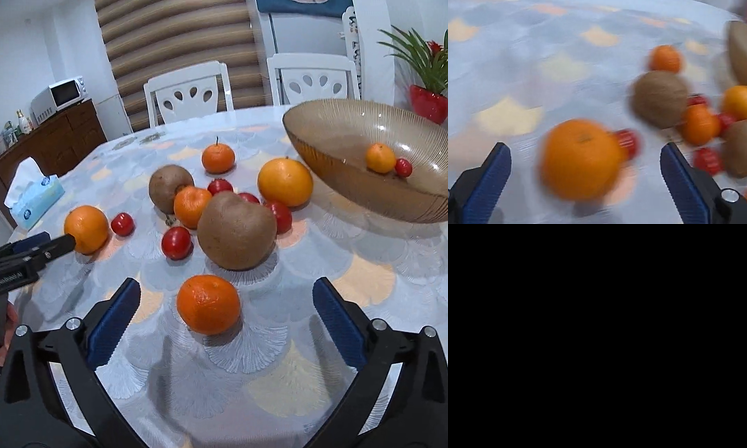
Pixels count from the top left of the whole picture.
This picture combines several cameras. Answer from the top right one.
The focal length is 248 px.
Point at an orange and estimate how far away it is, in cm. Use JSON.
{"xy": [582, 158], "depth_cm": 13.8}
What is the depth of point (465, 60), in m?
0.237
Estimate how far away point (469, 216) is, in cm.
6.4
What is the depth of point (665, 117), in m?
0.219
